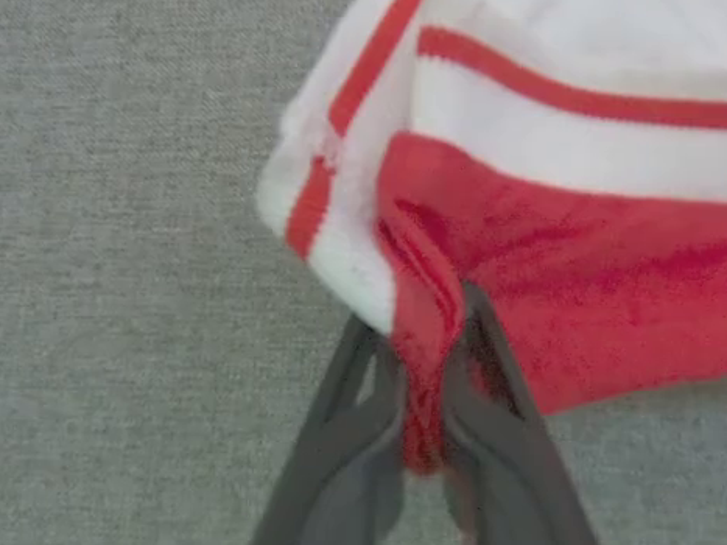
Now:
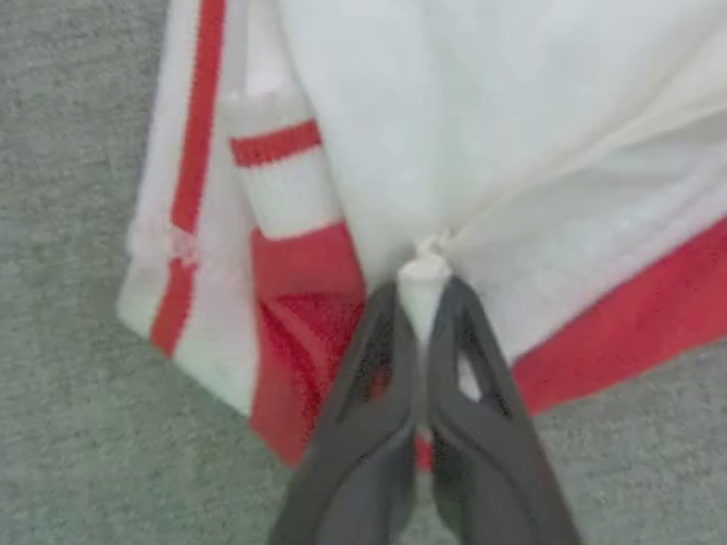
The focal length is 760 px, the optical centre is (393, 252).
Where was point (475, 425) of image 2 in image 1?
on the gripper
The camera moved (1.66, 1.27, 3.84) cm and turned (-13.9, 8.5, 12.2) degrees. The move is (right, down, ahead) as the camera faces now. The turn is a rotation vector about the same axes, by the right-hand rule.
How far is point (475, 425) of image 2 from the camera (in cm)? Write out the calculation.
Same point in image 1: it moves with the camera, so can't triangulate
Depth ≈ 7.7 cm
